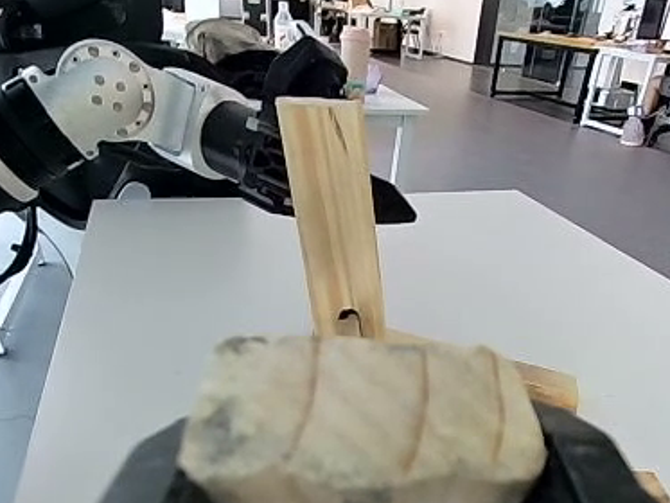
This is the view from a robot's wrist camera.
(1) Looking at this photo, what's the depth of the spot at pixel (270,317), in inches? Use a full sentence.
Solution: Relative to the camera, the spot at pixel (270,317) sits at a depth of 20in.
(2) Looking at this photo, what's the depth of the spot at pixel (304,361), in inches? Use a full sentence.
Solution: Relative to the camera, the spot at pixel (304,361) sits at a depth of 3in.
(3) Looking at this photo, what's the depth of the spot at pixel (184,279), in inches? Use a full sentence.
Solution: Relative to the camera, the spot at pixel (184,279) sits at a depth of 22in.
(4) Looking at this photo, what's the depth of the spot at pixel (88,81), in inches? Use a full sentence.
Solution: Relative to the camera, the spot at pixel (88,81) sits at a depth of 15in.
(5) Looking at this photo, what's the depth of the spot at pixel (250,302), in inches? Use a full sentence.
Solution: Relative to the camera, the spot at pixel (250,302) sits at a depth of 21in.
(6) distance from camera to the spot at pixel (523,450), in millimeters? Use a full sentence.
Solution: In camera coordinates, the spot at pixel (523,450) has a depth of 64mm.
